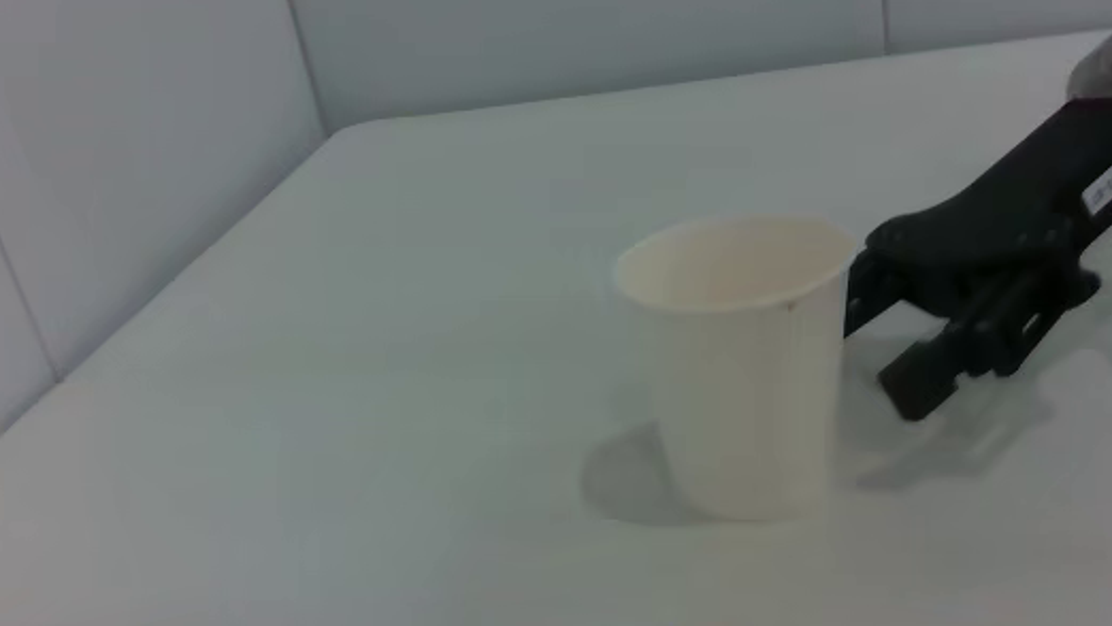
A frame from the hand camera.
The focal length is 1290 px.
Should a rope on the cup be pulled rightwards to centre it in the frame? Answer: no
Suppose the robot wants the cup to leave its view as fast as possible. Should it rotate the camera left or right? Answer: left
